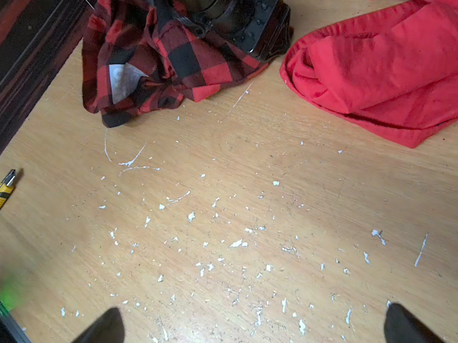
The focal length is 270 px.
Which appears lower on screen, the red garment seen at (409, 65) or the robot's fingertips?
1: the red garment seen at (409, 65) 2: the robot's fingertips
2
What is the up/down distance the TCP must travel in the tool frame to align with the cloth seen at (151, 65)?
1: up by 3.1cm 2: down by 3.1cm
1
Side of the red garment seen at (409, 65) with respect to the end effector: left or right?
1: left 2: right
2
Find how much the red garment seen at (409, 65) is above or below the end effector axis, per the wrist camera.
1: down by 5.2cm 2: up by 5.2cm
2
